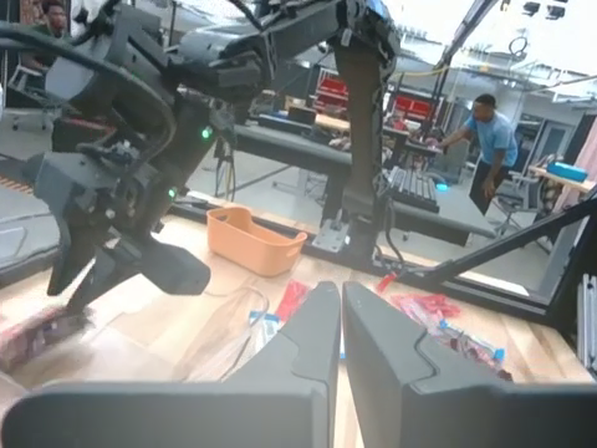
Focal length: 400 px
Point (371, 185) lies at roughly 25.6 inches from the camera.
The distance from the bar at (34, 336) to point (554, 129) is 193.0 inches.
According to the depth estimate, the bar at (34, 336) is 13.5 inches from the camera.
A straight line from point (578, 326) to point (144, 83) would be 27.6 inches long.
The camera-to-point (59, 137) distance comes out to 148.4 inches.
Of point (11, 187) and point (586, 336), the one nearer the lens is point (586, 336).
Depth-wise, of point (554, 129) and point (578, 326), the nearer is point (578, 326).
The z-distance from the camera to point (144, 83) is 11.5 inches.
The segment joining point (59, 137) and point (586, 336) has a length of 167.3 inches.
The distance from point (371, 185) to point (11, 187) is 134.3 inches.
